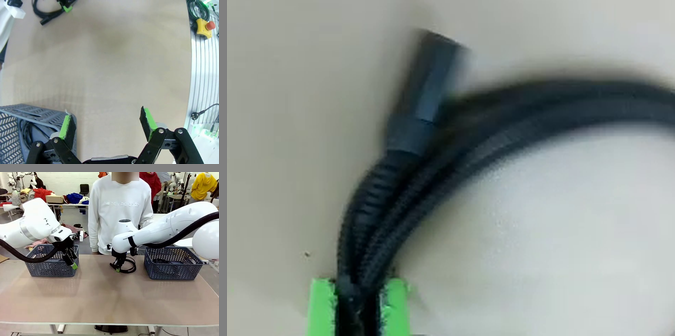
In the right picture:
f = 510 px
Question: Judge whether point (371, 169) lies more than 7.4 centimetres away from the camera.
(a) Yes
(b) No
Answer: a

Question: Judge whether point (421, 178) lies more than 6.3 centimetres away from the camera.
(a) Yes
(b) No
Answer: a

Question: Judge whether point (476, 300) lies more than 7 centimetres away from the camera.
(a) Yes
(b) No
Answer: a

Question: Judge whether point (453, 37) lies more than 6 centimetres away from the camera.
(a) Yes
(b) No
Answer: a

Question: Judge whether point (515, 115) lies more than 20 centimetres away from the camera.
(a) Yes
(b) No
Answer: b

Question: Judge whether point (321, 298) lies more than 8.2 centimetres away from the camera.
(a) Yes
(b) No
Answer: a

